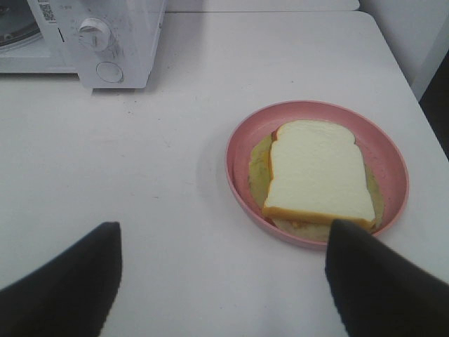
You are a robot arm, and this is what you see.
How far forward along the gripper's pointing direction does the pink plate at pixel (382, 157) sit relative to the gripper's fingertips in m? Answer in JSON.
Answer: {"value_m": 0.298}
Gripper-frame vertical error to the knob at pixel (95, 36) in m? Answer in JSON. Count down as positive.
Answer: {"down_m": -0.053}
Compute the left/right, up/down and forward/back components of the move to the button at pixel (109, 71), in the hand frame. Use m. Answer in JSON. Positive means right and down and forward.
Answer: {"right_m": -0.152, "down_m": -0.005, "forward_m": 0.405}
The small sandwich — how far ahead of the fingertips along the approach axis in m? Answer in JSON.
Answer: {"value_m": 0.251}
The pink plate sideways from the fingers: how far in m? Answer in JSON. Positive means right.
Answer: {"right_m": 0.201}
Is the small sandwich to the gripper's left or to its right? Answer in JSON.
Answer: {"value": "right"}
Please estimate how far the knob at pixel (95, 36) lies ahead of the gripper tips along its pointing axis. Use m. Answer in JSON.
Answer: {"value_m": 0.359}
